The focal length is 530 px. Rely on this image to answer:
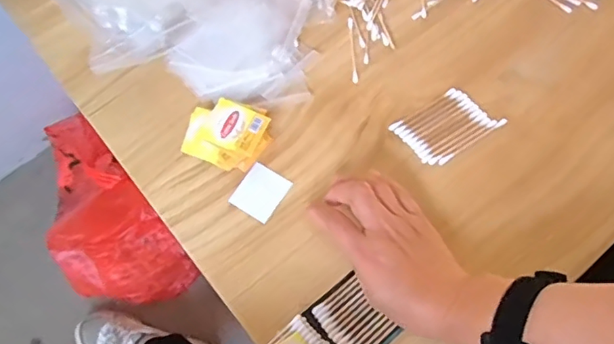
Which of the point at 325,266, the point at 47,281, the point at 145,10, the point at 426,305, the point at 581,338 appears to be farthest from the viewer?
the point at 47,281

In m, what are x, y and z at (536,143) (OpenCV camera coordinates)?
(0.199, -0.025, 0.455)

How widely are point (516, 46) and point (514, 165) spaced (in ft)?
0.396

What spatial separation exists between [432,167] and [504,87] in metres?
0.103

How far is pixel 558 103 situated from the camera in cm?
47.0

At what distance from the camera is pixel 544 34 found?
495 millimetres

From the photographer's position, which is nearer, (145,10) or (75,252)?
(145,10)

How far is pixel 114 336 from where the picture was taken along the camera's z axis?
859 mm

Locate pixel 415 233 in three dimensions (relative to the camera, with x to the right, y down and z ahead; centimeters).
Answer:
(8.2, 4.7, 39.8)

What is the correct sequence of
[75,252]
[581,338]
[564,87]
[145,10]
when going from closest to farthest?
[581,338]
[564,87]
[145,10]
[75,252]

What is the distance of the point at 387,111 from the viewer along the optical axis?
48.1 centimetres

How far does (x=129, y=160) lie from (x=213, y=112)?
9.6 centimetres

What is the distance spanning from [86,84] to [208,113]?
14.7cm

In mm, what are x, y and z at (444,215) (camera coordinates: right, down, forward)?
(112, 35, 430)

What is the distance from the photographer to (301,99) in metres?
0.488

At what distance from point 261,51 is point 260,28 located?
2.6cm

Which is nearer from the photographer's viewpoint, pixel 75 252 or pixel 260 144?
pixel 260 144

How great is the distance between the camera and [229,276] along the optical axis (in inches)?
17.07

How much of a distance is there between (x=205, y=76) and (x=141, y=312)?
0.595m

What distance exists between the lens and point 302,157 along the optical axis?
0.470m

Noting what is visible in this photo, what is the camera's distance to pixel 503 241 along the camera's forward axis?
1.365ft

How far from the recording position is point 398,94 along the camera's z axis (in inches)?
19.05

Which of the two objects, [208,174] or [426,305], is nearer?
[426,305]
